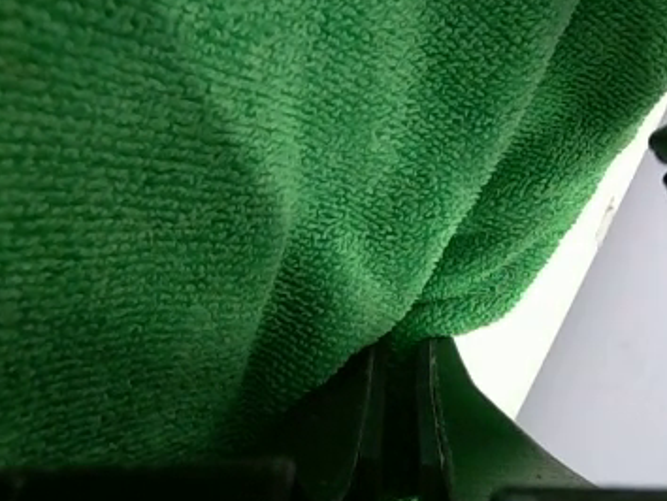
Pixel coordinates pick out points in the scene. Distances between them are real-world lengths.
point (635, 328) → point (494, 68) length	0.703 m
point (494, 68) distance from viewpoint	0.100 m
measured depth of point (142, 219)	0.069 m
est. distance point (142, 219) to point (421, 142)	0.045 m
